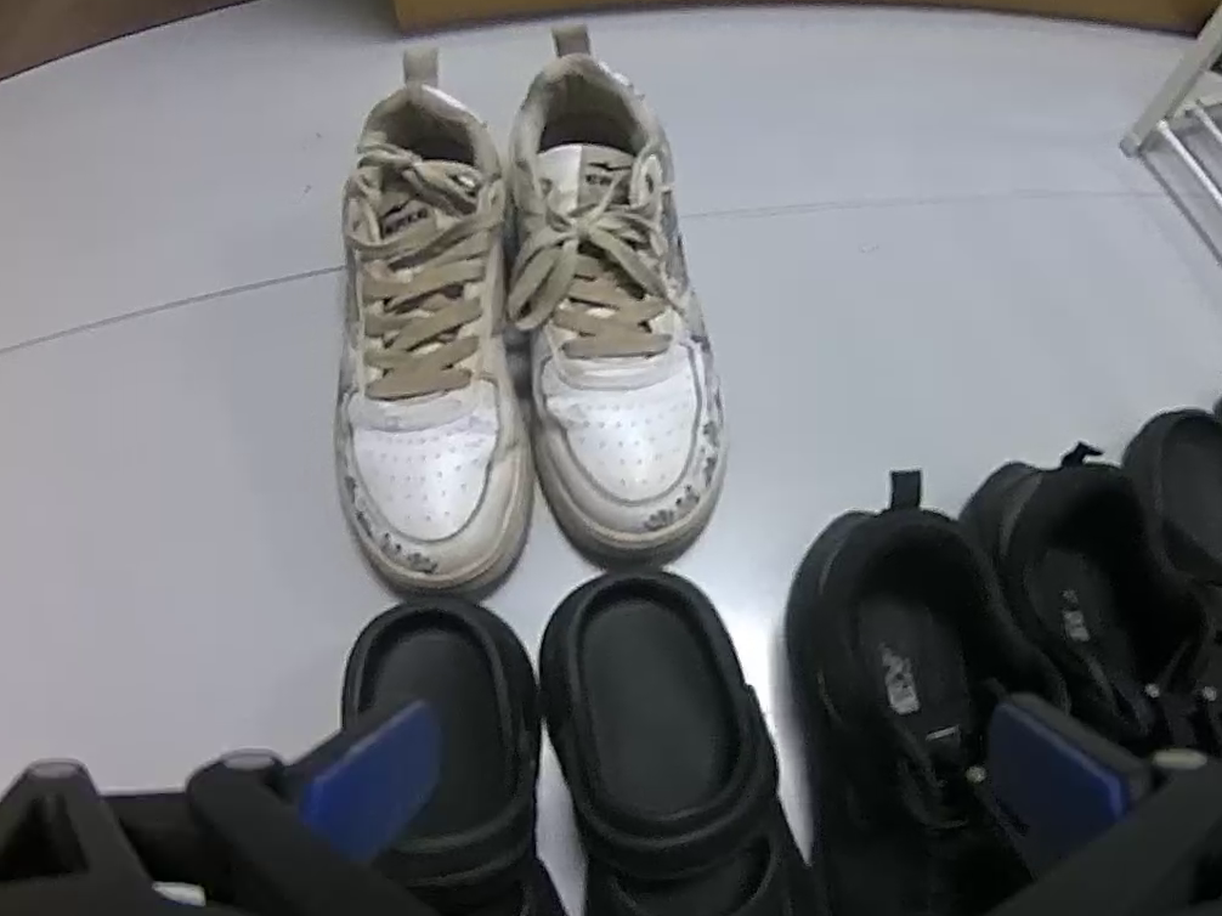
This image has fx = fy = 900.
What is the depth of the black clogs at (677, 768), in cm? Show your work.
True span ≈ 9.0 cm
Endpoints: (566, 789), (775, 750)
Apparent span = √((775 - 566)² + (789 - 750)²) = 213 px
Distance = focal length · true span / apparent span = 900 · 9.0 / 213 = 38.0 cm
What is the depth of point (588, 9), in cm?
61.4
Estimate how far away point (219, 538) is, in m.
0.450
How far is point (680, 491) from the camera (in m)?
0.443
